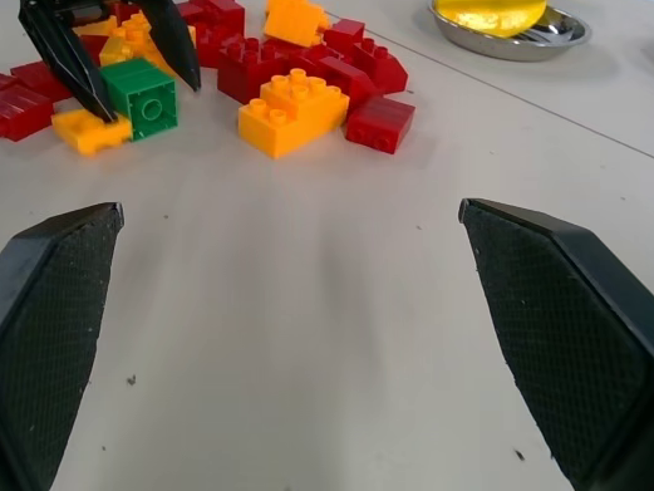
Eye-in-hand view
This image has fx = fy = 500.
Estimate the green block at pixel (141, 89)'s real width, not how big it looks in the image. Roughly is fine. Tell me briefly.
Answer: Edge to edge, the green block at pixel (141, 89) spans 3 cm.
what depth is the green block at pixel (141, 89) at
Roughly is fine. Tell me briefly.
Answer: The camera sees the green block at pixel (141, 89) at a depth of 26 cm.
